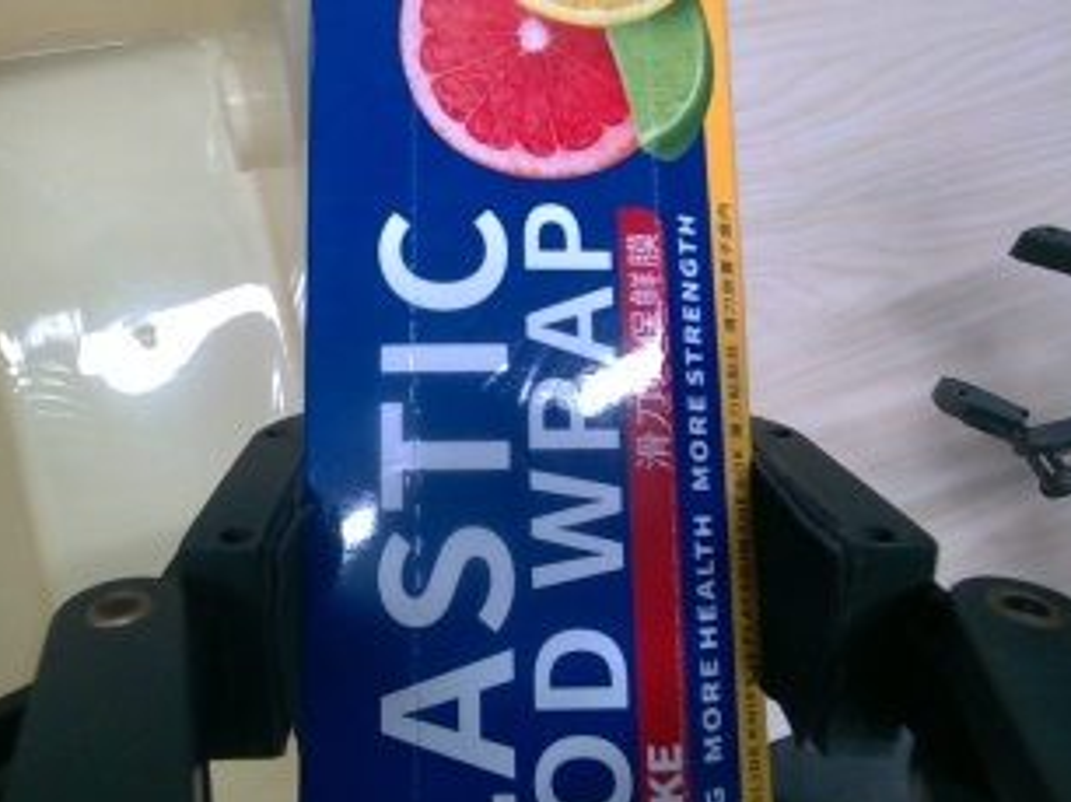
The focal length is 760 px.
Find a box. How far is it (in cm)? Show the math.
Pixel: (516, 527)
Edge pixels: (306, 420), (750, 420)
Apparent span = 750 − 306 = 444 px
True span ≈ 5.1 cm
Depth = focal length × true span ÷ apparent span = 760 × 5.1 ÷ 444 = 8.7 cm
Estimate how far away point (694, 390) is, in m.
0.088
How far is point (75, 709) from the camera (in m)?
0.055
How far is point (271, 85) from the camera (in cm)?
38.0
